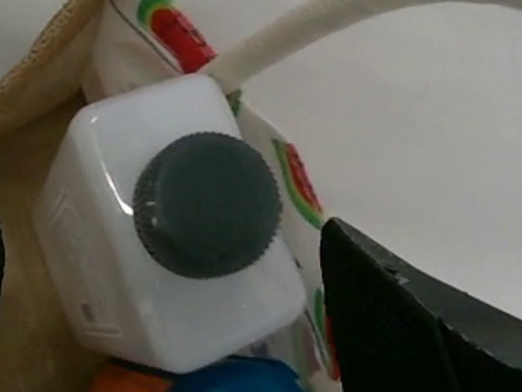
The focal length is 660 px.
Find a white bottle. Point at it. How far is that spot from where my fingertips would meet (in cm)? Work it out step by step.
Where the fingertips would meet: at (158, 238), depth: about 14.9 cm
White bottle: at (172, 269), depth: about 15.8 cm
Ahead = object depth - fingertip depth = 15.8 - 14.9 = 0.9 cm
Right of the fingertips: about 0.3 cm
Down from the fingertips: about 0.9 cm
Distance = sqrt(ahead^2 + right^2 + down^2) = sqrt(0.9^2 + 0.3^2 + 0.9^2) = 1.3 cm
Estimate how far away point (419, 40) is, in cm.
41.9
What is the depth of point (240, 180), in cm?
15.9
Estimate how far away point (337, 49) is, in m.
0.399
